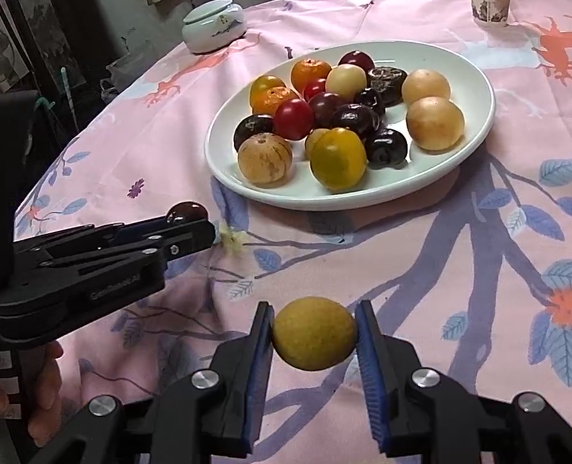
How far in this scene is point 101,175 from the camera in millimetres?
417

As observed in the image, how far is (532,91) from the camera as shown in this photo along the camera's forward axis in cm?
25.8

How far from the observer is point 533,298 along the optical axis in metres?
0.155

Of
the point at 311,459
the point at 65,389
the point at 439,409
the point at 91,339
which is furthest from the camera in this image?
the point at 91,339

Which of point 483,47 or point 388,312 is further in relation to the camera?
point 483,47

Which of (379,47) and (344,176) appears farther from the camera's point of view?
(379,47)

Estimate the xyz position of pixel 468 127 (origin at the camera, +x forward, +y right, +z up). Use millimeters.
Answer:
(239, 140, 81)

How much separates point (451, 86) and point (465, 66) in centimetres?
2.5

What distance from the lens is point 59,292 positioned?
0.380 feet

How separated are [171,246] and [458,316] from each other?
0.527 ft

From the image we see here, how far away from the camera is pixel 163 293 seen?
0.805 feet

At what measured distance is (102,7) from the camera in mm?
1323

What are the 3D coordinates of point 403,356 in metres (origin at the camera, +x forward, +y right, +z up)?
(0.086, 0.030, -0.033)

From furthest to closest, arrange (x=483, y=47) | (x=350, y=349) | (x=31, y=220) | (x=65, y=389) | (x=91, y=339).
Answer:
(x=31, y=220) → (x=483, y=47) → (x=91, y=339) → (x=65, y=389) → (x=350, y=349)

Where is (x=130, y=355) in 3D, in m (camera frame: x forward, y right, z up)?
(0.218, -0.109, -0.086)

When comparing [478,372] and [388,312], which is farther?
[388,312]

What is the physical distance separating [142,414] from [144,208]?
0.291 metres

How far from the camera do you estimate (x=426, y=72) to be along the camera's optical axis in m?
0.265

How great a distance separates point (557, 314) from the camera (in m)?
0.143

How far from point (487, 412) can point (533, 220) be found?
6.75 inches

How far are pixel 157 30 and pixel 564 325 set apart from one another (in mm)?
1749

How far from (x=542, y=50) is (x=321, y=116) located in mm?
291

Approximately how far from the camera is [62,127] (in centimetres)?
162.0
